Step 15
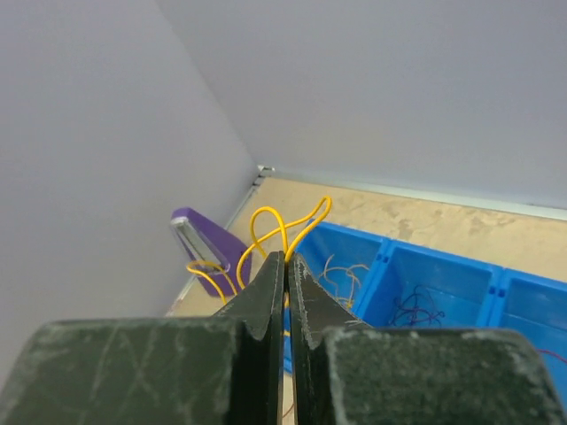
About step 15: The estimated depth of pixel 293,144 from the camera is 32 inches.
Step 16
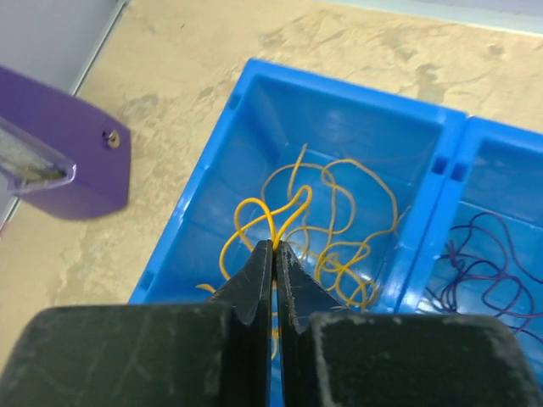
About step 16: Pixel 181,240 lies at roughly 9 inches from the camera.
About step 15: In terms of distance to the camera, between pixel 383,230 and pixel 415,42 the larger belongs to pixel 383,230.
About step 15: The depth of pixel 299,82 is 26 inches.
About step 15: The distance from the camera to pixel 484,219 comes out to 24 inches.
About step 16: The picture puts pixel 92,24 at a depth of 19 inches.
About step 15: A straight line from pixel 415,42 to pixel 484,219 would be 13 inches long.
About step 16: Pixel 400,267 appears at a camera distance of 7 inches.
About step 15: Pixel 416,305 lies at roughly 22 inches from the camera.
